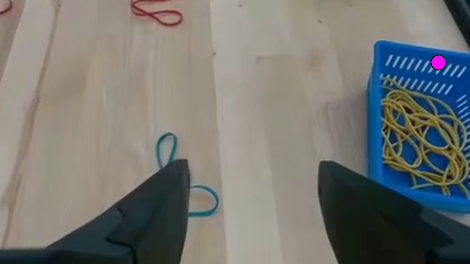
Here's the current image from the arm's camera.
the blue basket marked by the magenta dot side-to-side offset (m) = right 0.201
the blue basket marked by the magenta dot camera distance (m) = 0.342
